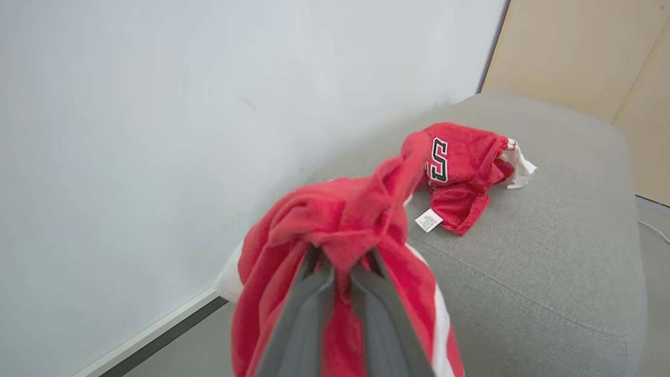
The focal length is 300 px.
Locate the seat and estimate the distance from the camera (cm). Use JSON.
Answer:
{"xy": [540, 252], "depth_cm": 38.8}

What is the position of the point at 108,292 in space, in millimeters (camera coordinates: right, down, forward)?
(-364, 167, 452)

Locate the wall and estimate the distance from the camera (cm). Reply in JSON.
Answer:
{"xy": [129, 131], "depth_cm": 39.9}

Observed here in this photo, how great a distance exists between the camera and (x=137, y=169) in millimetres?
424

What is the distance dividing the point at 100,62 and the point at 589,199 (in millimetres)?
736

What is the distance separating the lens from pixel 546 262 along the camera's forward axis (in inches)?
14.81

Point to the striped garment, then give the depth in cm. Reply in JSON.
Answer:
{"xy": [334, 221], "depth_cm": 10.3}

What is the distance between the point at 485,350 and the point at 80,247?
1.884ft

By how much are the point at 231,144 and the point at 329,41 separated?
294 millimetres

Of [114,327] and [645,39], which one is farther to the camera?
[645,39]

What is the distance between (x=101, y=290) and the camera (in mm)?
441

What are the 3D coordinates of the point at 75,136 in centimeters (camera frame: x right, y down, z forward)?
(-31.5, -6.4, 35.2)

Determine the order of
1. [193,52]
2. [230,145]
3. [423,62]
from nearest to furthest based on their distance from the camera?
[193,52]
[230,145]
[423,62]

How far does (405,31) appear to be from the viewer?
810 mm

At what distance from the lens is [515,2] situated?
1233 millimetres

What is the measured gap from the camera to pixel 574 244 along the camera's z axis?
1.306 feet

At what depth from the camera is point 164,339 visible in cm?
57.2

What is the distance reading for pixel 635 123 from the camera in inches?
44.79

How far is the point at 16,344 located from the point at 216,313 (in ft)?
1.116
